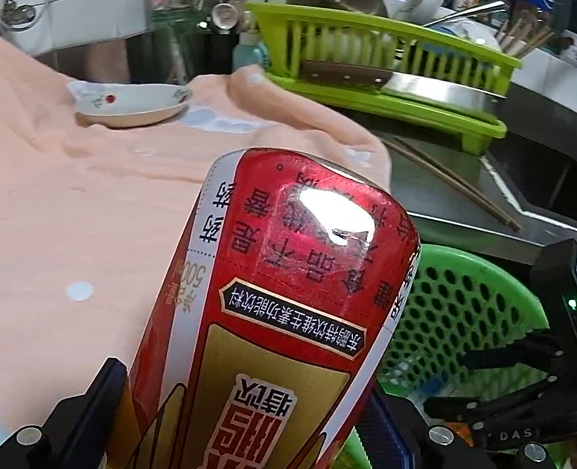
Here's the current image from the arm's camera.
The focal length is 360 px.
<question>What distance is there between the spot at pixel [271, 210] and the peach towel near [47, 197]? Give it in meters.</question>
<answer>0.33</answer>
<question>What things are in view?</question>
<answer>Red drink can, peach cloth, shallow dish, green baskets, knife, chopsticks, black gripper parts.</answer>
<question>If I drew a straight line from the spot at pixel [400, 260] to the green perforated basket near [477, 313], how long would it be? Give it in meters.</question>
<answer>0.35</answer>
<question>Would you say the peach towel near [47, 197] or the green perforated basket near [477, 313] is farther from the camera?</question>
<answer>green perforated basket</answer>
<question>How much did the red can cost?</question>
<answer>The photo doesn't show the can's price, so I can't tell.</answer>
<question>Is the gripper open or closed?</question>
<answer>The gripper's jaws look open, spread to either side of what is in front of them.</answer>
